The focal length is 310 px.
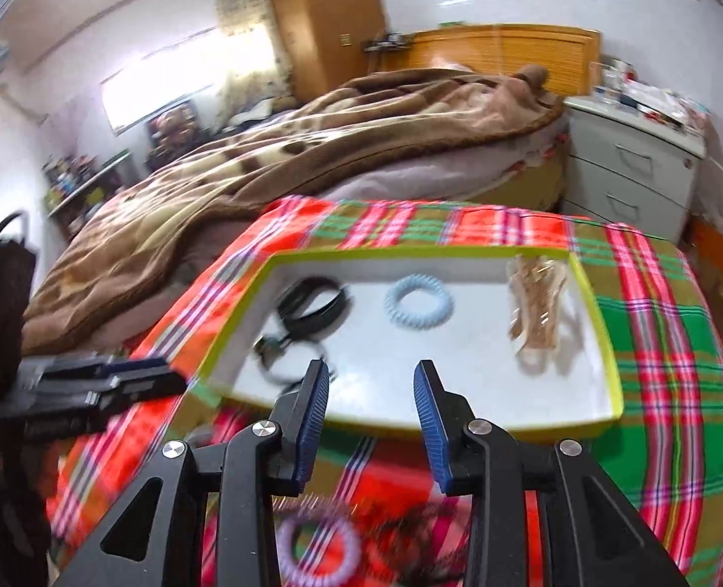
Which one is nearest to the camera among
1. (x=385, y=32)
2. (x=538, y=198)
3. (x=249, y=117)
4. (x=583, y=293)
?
(x=583, y=293)

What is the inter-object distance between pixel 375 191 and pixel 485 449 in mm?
523

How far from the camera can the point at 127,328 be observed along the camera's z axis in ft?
1.469

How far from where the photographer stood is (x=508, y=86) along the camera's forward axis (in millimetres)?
634

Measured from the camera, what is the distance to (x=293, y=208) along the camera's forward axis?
1.353 ft

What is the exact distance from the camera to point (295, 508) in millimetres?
145

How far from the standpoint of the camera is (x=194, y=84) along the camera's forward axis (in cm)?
177.2

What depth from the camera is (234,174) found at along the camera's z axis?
0.786 metres

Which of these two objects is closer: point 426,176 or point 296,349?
point 296,349

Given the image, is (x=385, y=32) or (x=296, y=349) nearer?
(x=296, y=349)

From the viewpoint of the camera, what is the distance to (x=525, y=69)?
2.083 ft

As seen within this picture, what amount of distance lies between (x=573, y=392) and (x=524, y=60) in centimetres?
132.6

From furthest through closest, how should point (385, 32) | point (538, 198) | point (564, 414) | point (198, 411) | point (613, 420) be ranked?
point (385, 32) → point (538, 198) → point (198, 411) → point (564, 414) → point (613, 420)

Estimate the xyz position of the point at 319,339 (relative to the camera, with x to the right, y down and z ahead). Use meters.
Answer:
(-0.033, 0.036, 0.240)

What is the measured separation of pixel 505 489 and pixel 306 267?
0.861 feet

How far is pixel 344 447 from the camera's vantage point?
17.3cm

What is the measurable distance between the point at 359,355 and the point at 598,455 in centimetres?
18.1

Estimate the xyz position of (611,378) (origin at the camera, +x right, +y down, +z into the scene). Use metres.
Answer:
(0.146, 0.050, 0.131)

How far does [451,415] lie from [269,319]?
218 mm

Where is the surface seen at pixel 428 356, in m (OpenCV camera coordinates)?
(0.047, 0.044, 0.209)

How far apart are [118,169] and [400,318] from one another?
8.301 feet

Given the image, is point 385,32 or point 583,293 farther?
point 385,32

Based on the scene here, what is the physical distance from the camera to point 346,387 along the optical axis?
203 mm
